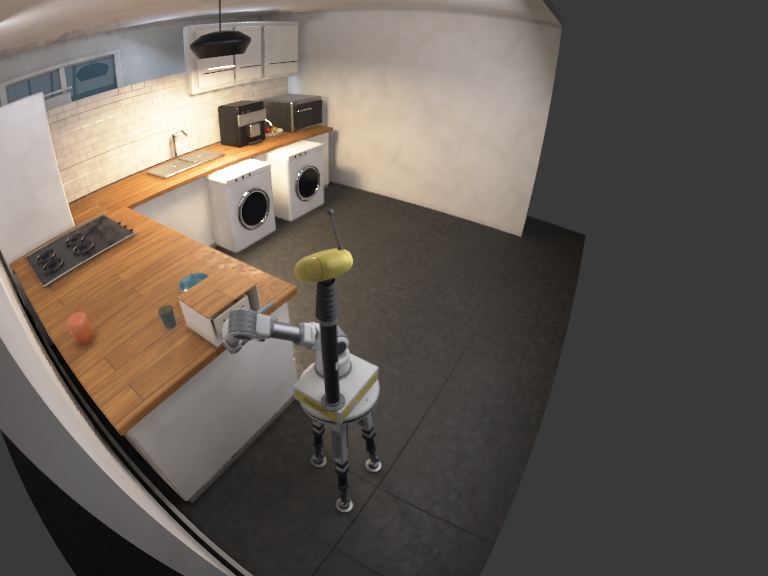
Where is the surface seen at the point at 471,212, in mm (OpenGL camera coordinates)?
(1125, 970, -4792)

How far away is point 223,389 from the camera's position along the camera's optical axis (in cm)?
179.1

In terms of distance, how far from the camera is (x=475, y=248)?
4.271 metres

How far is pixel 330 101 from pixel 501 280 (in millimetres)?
3439

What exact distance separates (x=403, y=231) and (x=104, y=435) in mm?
3684

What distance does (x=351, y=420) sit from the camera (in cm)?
141.8

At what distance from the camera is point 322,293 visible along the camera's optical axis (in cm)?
102.0

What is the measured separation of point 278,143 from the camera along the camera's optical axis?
4272mm

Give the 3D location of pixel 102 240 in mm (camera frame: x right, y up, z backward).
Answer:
(-2079, 351, -2297)

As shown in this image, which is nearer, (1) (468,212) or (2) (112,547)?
(2) (112,547)

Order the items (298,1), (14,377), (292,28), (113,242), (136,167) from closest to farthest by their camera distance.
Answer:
(14,377)
(113,242)
(298,1)
(136,167)
(292,28)

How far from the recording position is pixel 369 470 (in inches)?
81.71

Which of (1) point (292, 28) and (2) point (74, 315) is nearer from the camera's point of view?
(2) point (74, 315)

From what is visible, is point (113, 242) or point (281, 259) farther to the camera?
point (281, 259)

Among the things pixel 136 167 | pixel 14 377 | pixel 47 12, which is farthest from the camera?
pixel 136 167

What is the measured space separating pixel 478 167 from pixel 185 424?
13.509 ft

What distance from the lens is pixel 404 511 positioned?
189.0cm

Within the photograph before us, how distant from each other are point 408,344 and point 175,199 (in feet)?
8.558

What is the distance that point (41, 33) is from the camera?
1.688m

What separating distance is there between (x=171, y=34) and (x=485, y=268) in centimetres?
493.9

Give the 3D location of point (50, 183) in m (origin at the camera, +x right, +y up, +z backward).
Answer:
(-2.670, 0.837, -2.179)

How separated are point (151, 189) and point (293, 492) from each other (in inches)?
115.48

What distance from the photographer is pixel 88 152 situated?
2890mm
